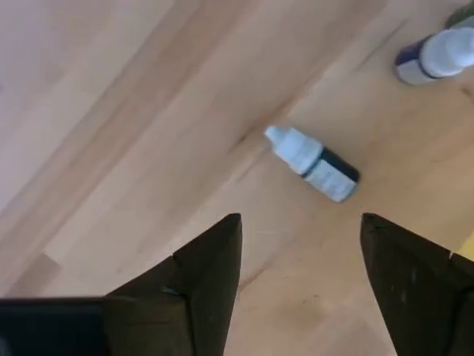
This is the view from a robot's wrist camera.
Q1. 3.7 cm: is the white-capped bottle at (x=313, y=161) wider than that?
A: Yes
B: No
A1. B: No

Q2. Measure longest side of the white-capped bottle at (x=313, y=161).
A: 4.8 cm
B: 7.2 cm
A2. A: 4.8 cm

